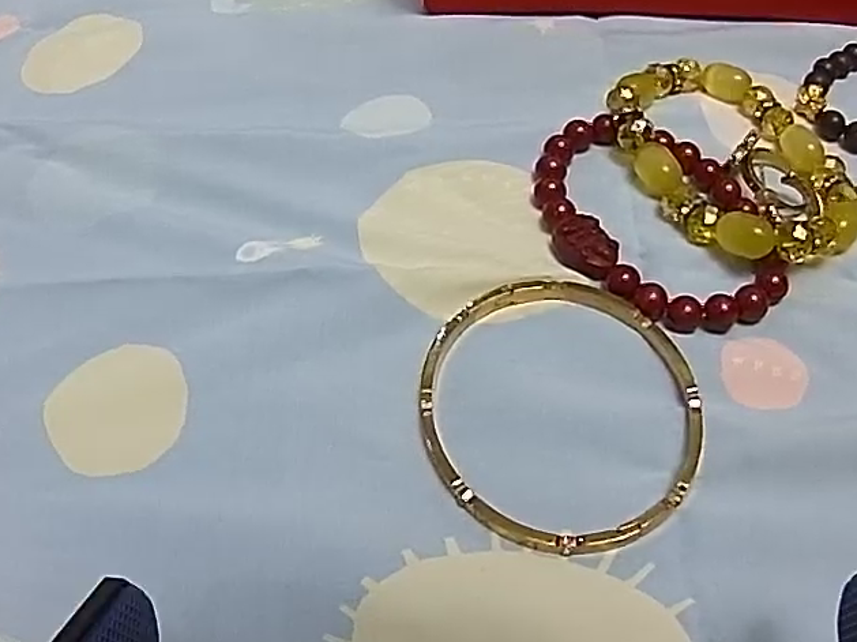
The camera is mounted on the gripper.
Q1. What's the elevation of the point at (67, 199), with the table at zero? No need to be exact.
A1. 0.00 m

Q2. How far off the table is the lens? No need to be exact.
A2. 0.14 m

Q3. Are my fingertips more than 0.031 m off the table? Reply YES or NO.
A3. NO

